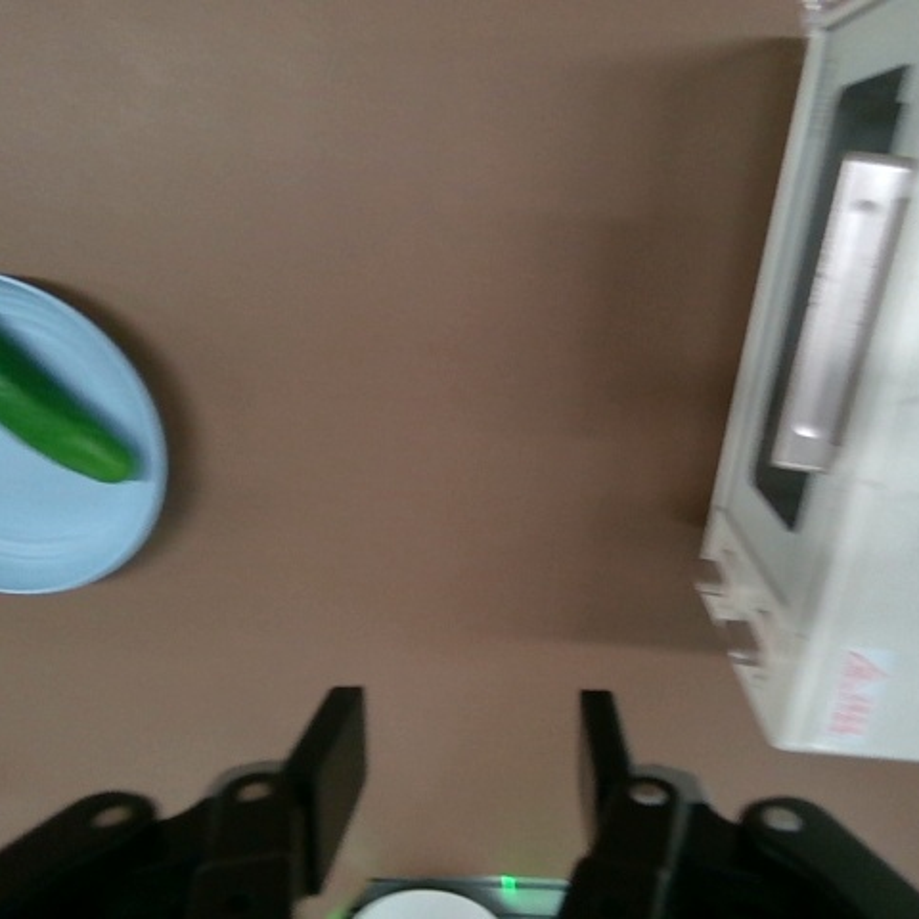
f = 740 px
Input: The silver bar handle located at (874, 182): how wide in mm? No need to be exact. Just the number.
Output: 26
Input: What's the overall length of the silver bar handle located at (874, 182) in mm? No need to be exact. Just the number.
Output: 131
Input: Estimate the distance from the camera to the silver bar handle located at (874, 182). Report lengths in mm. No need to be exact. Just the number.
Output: 289
